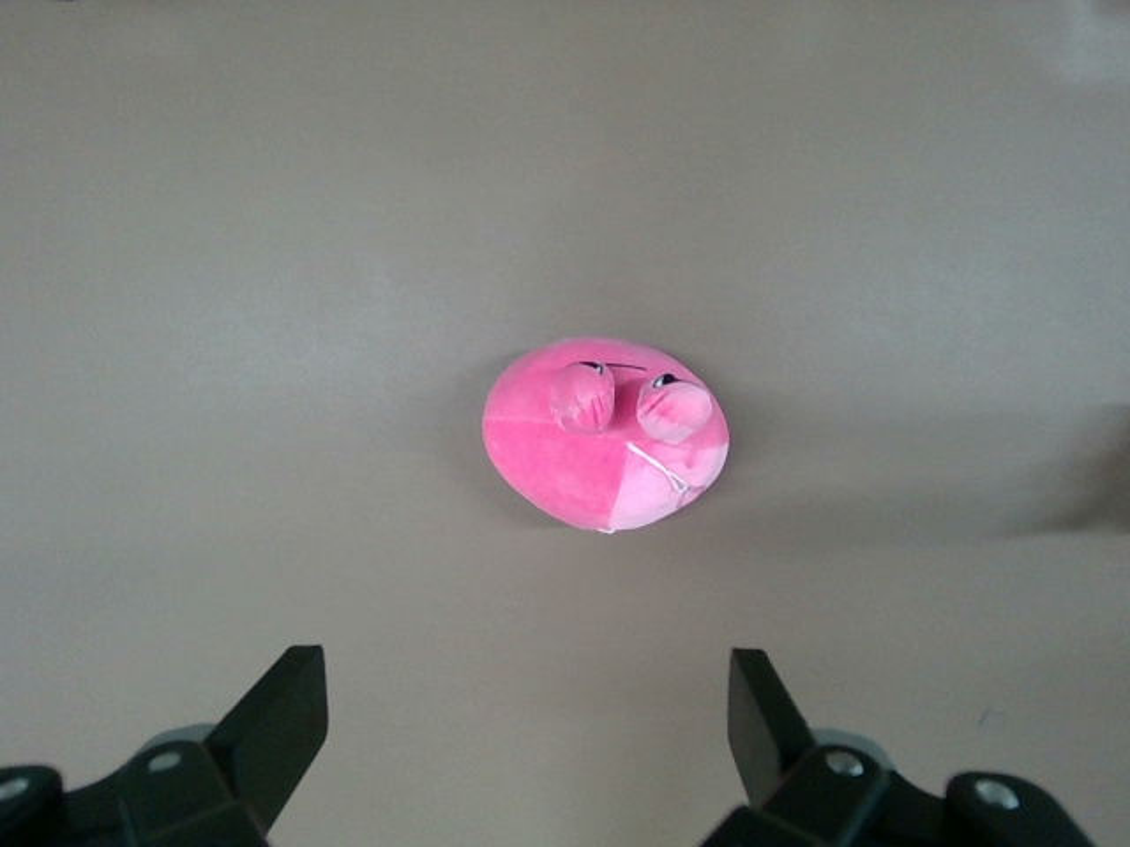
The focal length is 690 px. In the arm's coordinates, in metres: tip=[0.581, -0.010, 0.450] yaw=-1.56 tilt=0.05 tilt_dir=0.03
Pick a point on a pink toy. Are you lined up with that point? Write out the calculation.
Pink toy: pixel (606, 433)
Going straight down, the gripper lands at: (558, 497)
Gap right in the image ≈ 0.035 m
Gap up in the image ≈ 0.049 m
Image right, in the arm's axes = (cos(yaw), sin(yaw)) = (cos(-1.56), sin(-1.56)) = (0.011, -1.000)
Image up, in the arm's axes = (-sin(yaw), cos(yaw)) = (1.000, 0.011)
Move = gap right * image right + gap up * image up = 0.035 * (0.011, -1.000) + 0.049 * (1.000, 0.011) = (0.049, -0.034) m
Target = tip + move = (0.581, -0.010) + (0.049, -0.034) = (0.630, -0.044) m
Distance to move = sqrt(0.049^2 + (-0.034)^2) = 0.060 m
Lined up (within 0.02 m)? 0.060 >= 0.02, so no
